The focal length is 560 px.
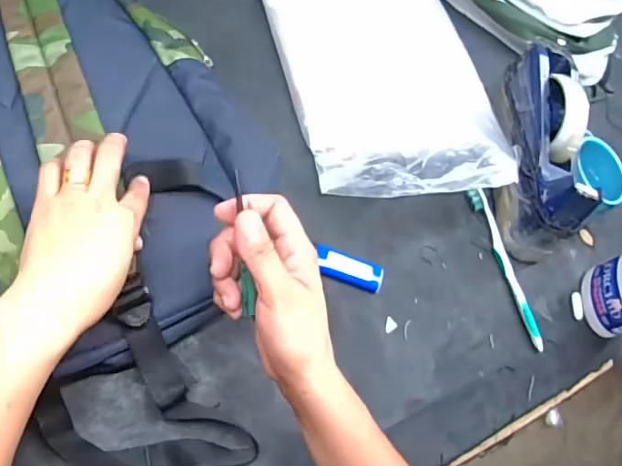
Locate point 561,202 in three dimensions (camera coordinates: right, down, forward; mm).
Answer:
(241, -35, 492)

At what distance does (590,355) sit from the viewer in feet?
1.872

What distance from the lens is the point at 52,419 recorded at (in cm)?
36.7

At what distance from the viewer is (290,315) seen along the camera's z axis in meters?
0.332

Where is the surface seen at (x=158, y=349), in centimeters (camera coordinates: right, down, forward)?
(-11.2, 8.6, 39.9)

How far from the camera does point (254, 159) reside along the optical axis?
462mm

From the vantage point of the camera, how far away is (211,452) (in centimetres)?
40.1

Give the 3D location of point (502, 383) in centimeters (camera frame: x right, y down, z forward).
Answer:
(19.6, 13.4, 51.7)

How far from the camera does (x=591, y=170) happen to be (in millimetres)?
602

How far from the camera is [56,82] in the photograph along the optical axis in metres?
0.411

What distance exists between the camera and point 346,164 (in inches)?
20.80

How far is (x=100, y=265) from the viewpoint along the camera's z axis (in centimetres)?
32.5
